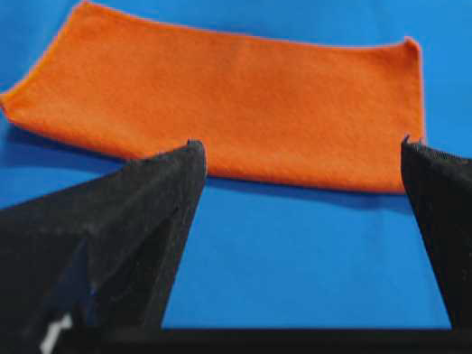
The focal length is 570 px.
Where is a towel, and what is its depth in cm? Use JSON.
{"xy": [236, 101], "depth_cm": 43.3}
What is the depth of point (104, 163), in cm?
39.2
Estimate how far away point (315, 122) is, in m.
0.419
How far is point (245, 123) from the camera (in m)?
0.417
